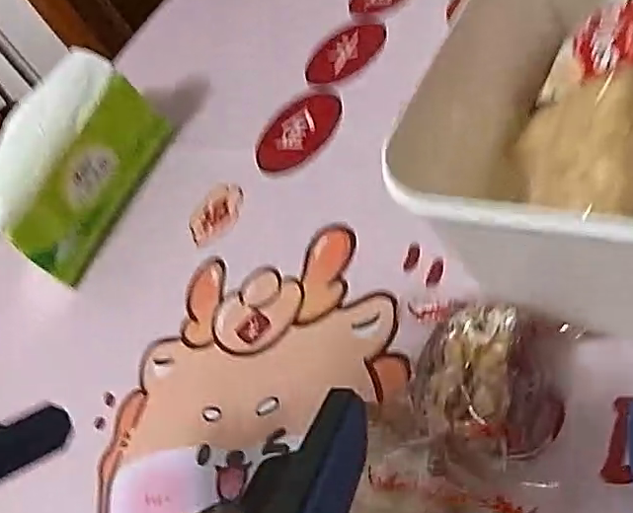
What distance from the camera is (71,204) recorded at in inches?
14.90

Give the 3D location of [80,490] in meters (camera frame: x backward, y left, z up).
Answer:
(-0.301, 0.139, -0.125)

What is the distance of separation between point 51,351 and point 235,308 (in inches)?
6.27

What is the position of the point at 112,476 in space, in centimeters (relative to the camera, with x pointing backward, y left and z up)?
(-29.5, 11.5, -11.3)

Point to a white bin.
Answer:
(476, 197)

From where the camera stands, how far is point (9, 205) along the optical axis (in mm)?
349

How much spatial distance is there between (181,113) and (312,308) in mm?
230

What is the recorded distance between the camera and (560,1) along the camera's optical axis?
10.29 inches

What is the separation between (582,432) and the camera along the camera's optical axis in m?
0.191

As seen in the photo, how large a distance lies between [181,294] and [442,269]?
0.503 ft

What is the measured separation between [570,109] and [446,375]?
0.361ft

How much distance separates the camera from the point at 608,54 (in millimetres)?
212

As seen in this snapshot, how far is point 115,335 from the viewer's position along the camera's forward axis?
1.138ft

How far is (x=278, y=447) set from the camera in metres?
0.252

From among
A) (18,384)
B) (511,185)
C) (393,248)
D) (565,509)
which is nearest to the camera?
(565,509)

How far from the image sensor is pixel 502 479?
178 mm

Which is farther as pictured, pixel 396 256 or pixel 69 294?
pixel 69 294

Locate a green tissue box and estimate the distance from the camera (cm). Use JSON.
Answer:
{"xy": [81, 168], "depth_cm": 37.6}

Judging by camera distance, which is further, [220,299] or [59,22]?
[59,22]
